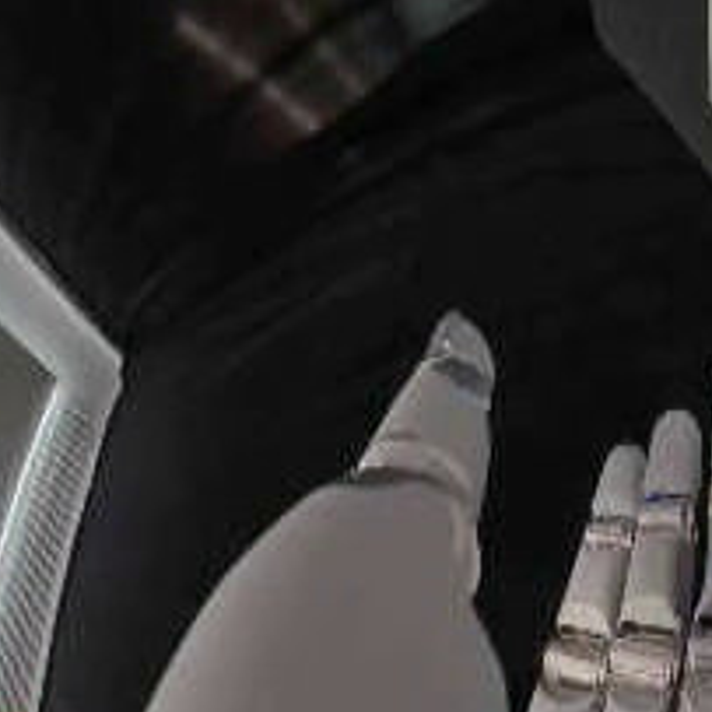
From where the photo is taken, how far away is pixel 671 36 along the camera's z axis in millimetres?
331

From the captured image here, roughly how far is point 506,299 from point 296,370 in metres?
0.53

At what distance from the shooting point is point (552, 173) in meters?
1.07

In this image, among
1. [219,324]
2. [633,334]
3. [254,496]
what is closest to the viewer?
[633,334]

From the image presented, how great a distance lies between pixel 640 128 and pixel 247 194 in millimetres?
1062

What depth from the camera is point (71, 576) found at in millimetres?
1457

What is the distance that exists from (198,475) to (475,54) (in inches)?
43.45

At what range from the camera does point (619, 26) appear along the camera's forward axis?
18.31 inches

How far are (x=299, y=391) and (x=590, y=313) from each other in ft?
2.18

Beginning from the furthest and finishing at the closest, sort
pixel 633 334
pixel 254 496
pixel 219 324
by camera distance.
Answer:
1. pixel 219 324
2. pixel 254 496
3. pixel 633 334

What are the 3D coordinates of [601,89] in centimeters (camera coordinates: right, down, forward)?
(59.6, -61.3, 114.6)

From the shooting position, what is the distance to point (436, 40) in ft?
3.80

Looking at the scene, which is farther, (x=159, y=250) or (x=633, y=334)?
(x=159, y=250)

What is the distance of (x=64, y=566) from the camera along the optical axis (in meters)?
1.47

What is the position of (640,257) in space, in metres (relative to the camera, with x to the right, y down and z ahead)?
(0.535, -0.186, 0.841)

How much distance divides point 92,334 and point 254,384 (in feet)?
2.84

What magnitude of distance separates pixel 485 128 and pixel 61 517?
1.63 meters

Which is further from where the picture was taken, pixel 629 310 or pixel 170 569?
pixel 170 569

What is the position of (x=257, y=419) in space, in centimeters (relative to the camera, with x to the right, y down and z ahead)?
(-24.4, 11.6, 120.2)

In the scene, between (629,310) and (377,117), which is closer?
(629,310)

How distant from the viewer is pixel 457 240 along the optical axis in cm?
111.9

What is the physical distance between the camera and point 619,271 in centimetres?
84.9

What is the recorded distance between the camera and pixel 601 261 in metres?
0.88
